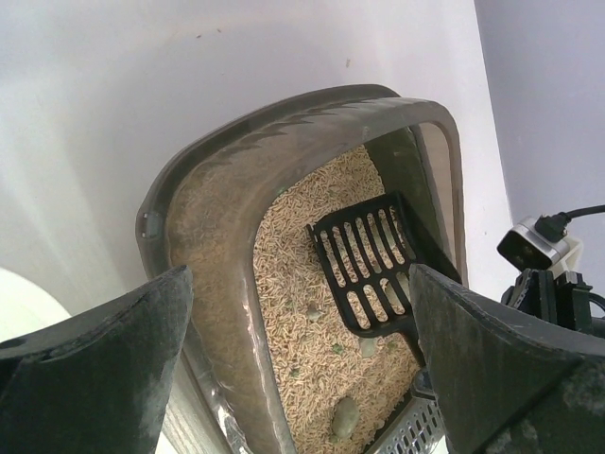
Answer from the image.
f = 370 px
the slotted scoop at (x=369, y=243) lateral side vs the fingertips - right
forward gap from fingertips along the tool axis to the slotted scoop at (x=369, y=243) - 11 cm
